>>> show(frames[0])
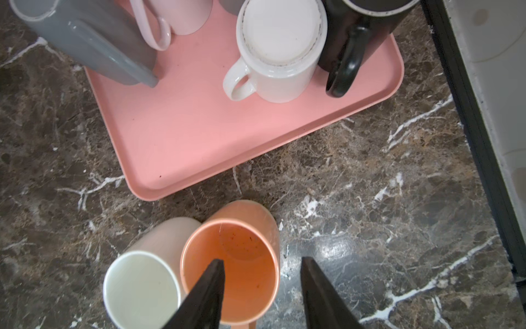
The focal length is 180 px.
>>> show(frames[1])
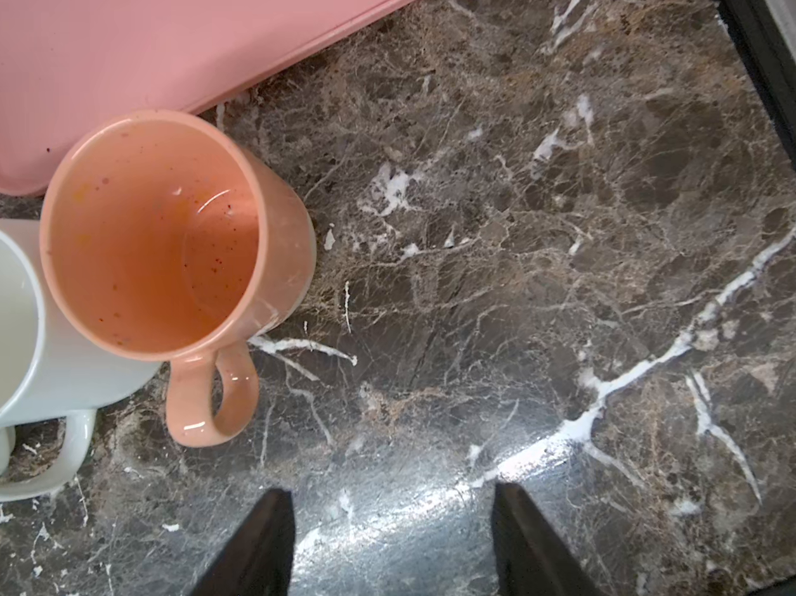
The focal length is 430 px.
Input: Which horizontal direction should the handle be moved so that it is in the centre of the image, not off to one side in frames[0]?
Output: right
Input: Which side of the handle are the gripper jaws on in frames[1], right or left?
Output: right
